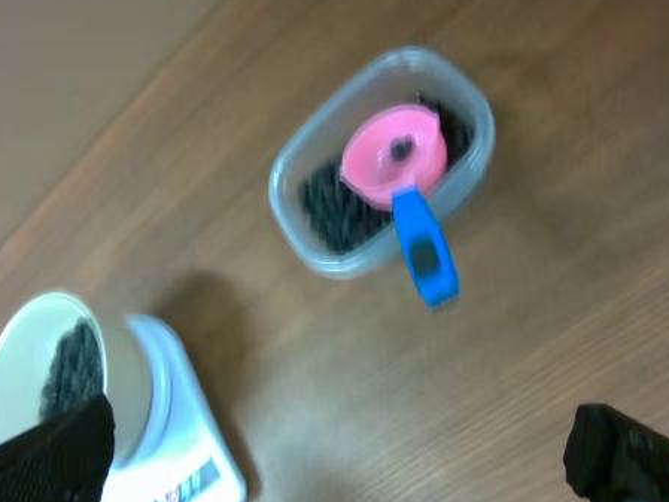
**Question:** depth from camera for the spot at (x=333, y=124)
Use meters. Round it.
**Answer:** 0.36

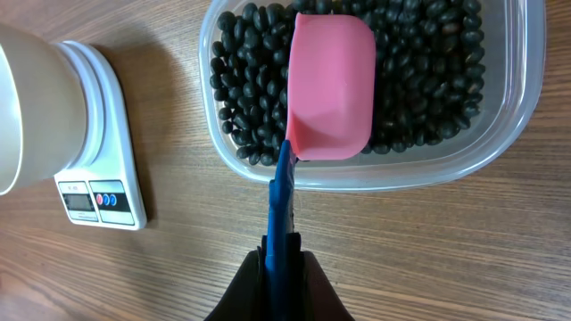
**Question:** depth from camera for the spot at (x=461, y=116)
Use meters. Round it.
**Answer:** 0.15

